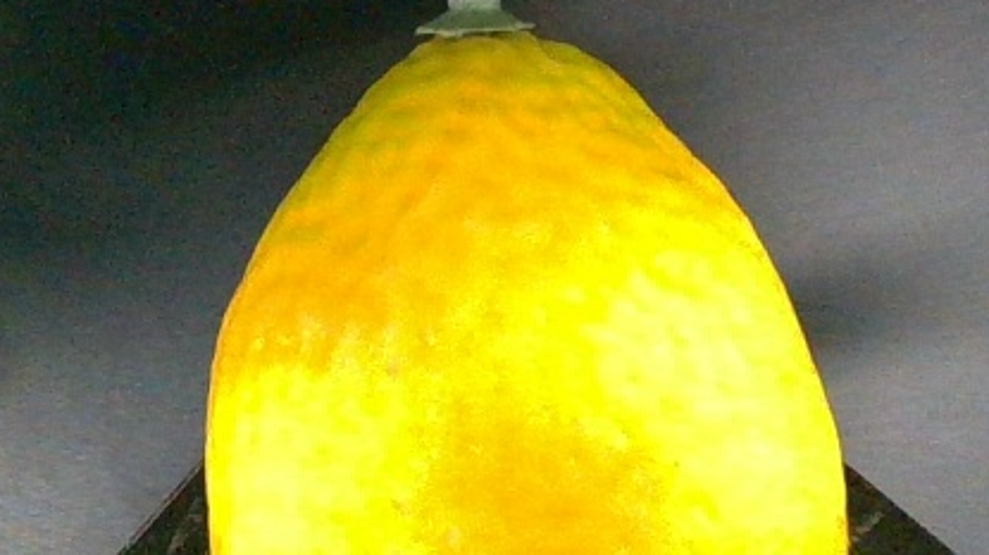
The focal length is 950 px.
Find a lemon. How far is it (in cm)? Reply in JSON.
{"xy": [523, 429], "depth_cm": 6.3}
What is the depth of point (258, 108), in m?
0.139
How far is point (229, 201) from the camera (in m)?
0.139
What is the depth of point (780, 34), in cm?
13.5
